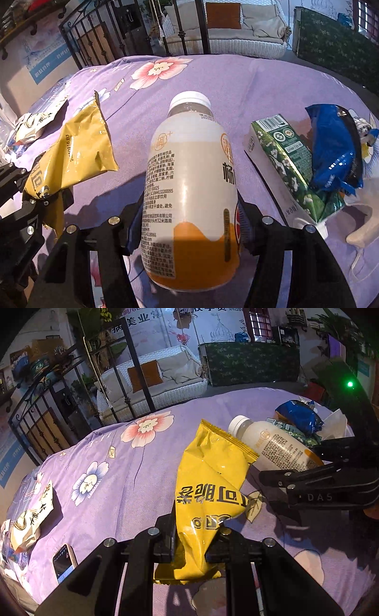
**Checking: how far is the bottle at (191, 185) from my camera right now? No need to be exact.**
approximately 75 millimetres

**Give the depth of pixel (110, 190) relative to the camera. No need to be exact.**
approximately 176 millimetres

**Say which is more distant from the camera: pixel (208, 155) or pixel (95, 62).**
pixel (95, 62)

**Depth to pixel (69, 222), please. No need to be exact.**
approximately 157 millimetres

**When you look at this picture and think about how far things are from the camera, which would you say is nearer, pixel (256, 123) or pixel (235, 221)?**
pixel (235, 221)

